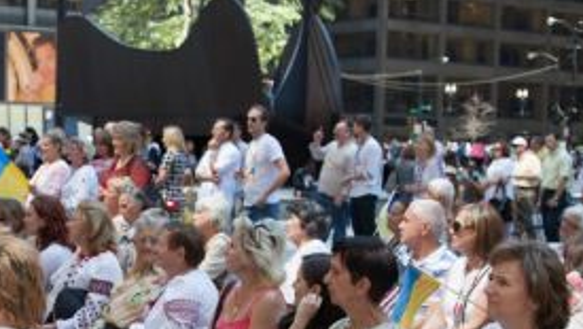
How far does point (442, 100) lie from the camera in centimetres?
7849

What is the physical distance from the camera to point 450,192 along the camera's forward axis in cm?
866

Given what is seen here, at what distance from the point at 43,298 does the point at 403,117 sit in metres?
76.6

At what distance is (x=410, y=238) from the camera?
20.0 ft

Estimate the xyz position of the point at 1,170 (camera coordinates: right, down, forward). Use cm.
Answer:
(-252, 5, 971)

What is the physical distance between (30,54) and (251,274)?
57175mm

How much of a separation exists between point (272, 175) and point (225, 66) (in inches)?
196

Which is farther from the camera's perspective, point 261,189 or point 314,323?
point 261,189

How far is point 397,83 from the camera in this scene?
254ft

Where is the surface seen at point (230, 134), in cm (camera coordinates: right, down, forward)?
(-67, -32, 1240)

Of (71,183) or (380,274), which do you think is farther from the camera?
(71,183)

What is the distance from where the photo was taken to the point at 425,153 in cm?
1407

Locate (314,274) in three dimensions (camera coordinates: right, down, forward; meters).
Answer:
(0.10, 0.48, 4.97)

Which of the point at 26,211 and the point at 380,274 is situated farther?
the point at 26,211

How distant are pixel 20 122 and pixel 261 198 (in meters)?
50.3

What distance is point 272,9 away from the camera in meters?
34.9

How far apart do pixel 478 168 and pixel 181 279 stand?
30522 mm

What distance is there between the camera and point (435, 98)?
259 ft

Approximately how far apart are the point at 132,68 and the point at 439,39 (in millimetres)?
62763

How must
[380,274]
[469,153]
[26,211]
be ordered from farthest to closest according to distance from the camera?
[469,153], [26,211], [380,274]

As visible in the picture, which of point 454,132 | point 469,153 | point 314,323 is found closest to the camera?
point 314,323

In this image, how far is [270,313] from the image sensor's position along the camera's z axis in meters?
4.96

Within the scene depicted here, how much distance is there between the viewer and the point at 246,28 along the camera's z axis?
16359mm
